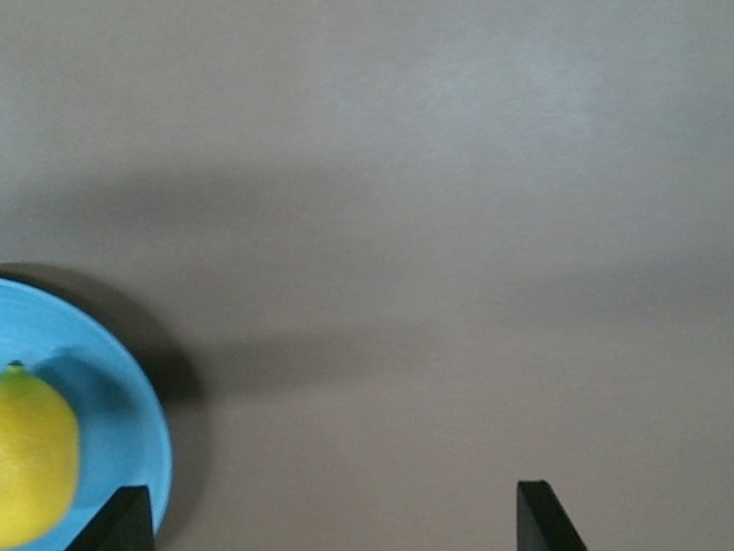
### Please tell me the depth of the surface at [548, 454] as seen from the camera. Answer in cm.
That's 37.2 centimetres.

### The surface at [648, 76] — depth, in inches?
Maybe 12.9 inches.

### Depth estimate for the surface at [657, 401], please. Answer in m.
It's roughly 0.369 metres from the lens.

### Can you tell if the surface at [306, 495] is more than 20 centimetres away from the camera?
yes

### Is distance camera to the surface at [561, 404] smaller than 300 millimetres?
no

